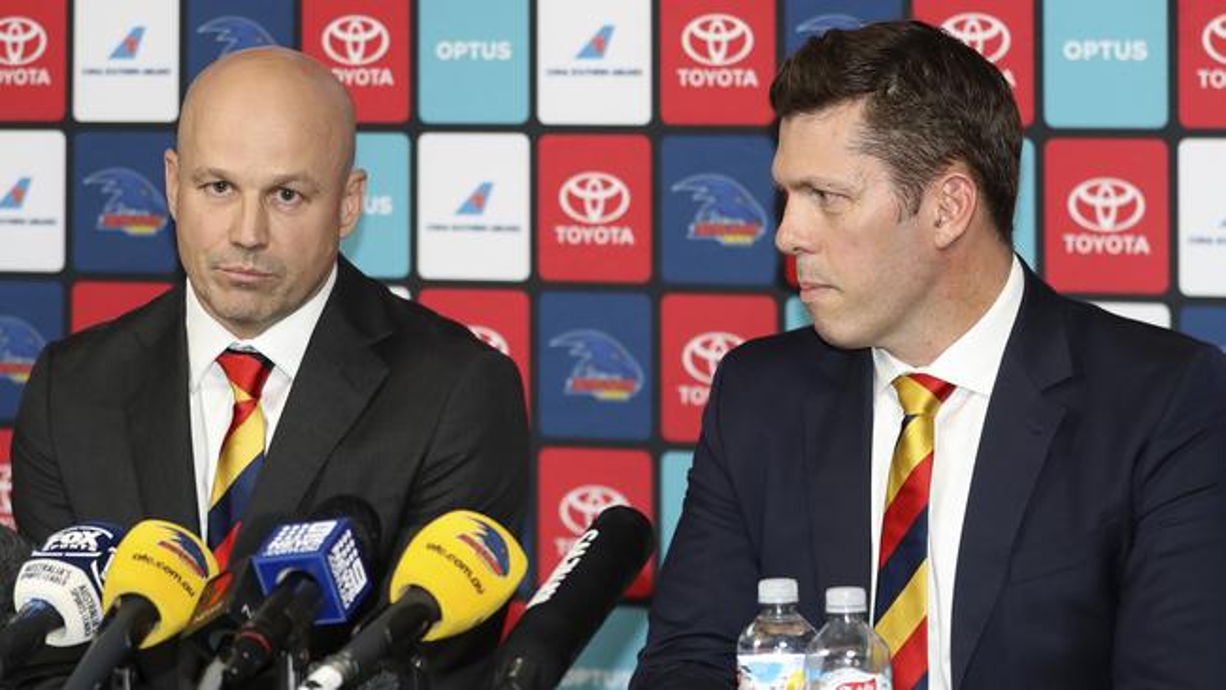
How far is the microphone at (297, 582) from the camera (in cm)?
473.7
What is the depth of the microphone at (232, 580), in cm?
474.4
